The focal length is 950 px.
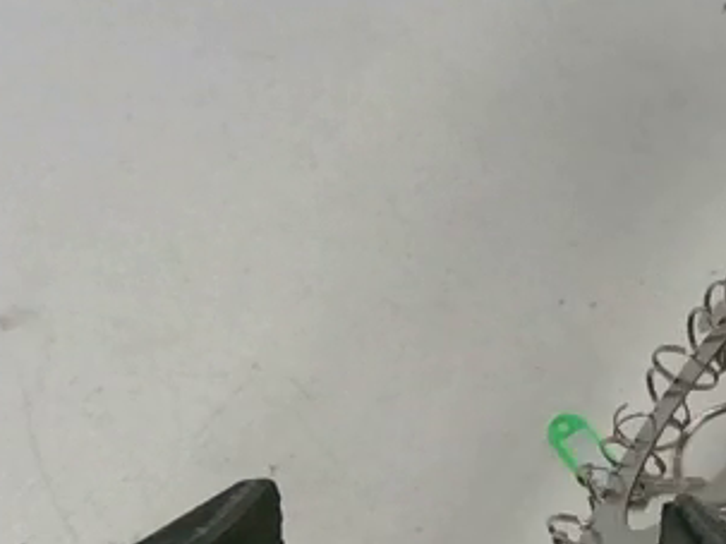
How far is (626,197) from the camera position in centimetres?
54.0

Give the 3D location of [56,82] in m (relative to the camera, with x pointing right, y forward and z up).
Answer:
(-0.181, 0.612, 0.110)

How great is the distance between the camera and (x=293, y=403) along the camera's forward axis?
0.492 metres

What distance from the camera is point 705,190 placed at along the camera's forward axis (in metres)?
0.538

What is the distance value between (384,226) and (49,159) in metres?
0.199

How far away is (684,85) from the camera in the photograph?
1.896 ft

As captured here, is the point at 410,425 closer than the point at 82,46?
Yes

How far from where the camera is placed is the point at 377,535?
1.482ft

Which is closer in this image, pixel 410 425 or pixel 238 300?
pixel 410 425

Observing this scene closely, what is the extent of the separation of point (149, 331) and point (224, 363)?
45mm

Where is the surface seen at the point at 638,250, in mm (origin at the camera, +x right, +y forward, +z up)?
(155, 522, 13)

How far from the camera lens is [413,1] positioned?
62.7 centimetres

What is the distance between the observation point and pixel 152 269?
1.771 ft

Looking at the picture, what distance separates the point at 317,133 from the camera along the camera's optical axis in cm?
57.9

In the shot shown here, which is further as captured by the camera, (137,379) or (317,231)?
(317,231)

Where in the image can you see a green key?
[569, 442]

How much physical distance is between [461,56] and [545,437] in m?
0.255

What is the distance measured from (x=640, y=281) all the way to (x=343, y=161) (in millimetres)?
185
